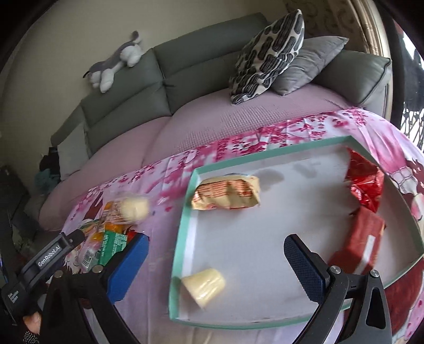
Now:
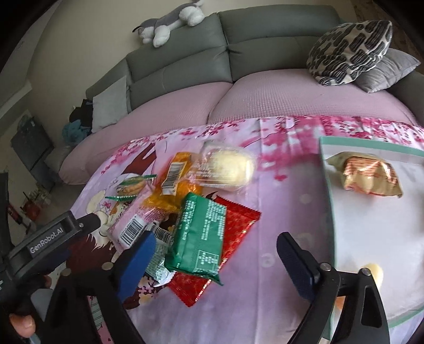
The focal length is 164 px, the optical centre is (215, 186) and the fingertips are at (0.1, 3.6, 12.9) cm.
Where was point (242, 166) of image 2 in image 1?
[134, 208]
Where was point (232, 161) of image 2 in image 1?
[127, 206]
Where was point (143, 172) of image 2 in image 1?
[94, 217]
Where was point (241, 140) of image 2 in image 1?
[151, 182]
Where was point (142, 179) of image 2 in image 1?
[92, 223]
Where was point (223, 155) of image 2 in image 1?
[122, 203]
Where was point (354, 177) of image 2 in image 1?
[205, 200]
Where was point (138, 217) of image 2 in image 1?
[90, 248]
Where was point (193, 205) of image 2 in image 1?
[107, 237]
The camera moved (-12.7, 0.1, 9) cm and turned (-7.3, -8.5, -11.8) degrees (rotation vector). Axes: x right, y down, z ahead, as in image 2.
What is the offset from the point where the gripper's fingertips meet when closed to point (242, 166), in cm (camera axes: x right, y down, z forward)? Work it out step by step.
Match in image 1: (134, 208)
Lens distortion: too large to triangulate
Depth: about 17.8 cm
Right of the camera: about 3.1 cm
Down from the camera: about -2.2 cm
From the fingertips = (right, down, depth) - fingertips = (3.1, -2.2, 17.8) - (0.1, 3.6, 12.9) = (3.0, -5.8, 4.9) cm
Is that point where the fingertips would close? no
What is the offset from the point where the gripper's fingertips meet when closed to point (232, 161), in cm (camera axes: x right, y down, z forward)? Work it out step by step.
Match in image 1: (127, 206)
Lens distortion: too large to triangulate
Depth: about 17.9 cm
Right of the camera = (x - centre x) * depth / focal length = (232 - 215) * 17.9 / 164 = 1.9 cm
Down from the camera = (y - centre y) * depth / focal length = (161 - 186) * 17.9 / 164 = -2.7 cm
From the fingertips = (right, down, depth) - fingertips = (1.9, -2.7, 17.9) - (0.1, 3.6, 12.9) = (1.8, -6.3, 5.0) cm
Is that point where the fingertips would close? no
